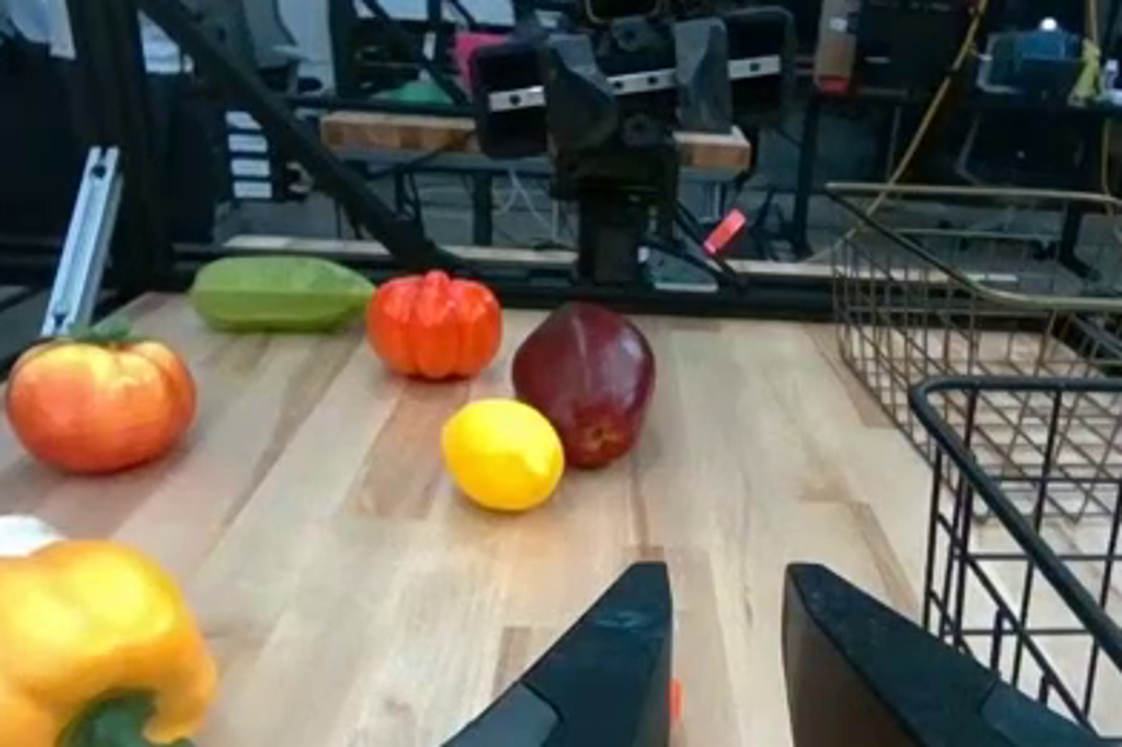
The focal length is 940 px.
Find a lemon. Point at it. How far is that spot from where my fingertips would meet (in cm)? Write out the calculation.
Where the fingertips would meet: at (752, 616), depth ≈ 10.9 cm
Lemon: at (502, 445), depth ≈ 42.6 cm
Forward = object depth - fingertip depth = 42.6 - 10.9 = 31.7 cm
Right of the fingertips ≈ -8.3 cm
Down from the fingertips ≈ -2.4 cm
Total distance = √(forward² + right² + down²) = √(31.7² + (-8.3)² + (-2.4)²) = 32.9 cm
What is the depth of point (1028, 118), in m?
4.305
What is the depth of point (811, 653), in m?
0.093
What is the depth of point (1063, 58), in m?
4.095
